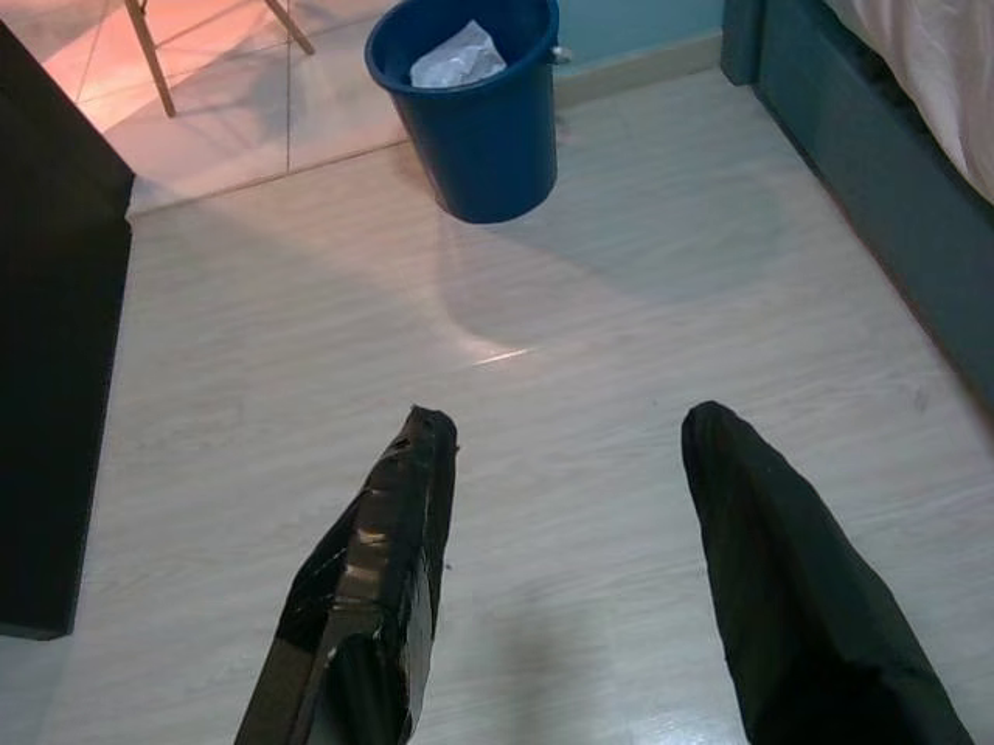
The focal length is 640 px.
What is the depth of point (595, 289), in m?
0.98
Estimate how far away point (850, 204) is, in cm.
92.8
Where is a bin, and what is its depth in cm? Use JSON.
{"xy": [474, 107], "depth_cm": 88.3}
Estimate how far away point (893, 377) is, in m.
0.82
